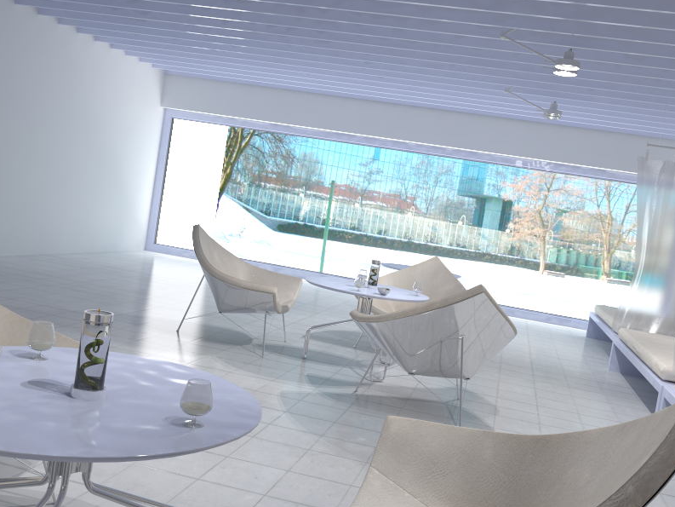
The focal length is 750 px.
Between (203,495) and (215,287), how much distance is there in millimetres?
2421

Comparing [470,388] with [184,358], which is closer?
[184,358]

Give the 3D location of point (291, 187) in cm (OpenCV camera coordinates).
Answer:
(-72, -103, 1189)

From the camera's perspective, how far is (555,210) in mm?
10981

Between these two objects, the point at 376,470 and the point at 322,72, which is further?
the point at 322,72

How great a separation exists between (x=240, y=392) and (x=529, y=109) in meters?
7.43

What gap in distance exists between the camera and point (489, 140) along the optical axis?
31.0 feet

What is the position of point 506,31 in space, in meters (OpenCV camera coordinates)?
(1.26, -1.65, 5.60)

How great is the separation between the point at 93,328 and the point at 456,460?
39.6 inches

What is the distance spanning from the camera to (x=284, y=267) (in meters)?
10.3

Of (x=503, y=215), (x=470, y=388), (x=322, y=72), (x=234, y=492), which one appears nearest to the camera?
(x=234, y=492)

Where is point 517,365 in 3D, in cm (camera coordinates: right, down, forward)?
(145, 90, 604)

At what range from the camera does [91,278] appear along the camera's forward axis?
7.18 metres

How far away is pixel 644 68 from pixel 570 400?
112 inches

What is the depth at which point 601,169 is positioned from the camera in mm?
9253

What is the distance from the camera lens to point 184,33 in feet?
25.2

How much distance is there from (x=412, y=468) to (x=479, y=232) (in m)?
9.48

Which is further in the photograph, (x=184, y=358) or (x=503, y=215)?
(x=503, y=215)

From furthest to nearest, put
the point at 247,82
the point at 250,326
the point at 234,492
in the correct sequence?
the point at 247,82, the point at 250,326, the point at 234,492

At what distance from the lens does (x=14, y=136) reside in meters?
7.65

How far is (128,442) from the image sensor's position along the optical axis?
55.6 inches

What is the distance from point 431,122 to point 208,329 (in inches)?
201

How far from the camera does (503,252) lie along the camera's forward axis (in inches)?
440
